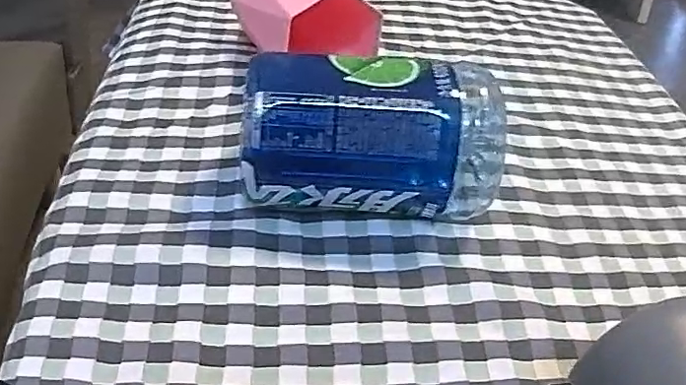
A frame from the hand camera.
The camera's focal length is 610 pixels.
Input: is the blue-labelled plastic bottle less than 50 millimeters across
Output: No.
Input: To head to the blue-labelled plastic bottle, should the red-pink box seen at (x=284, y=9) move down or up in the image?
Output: Down.
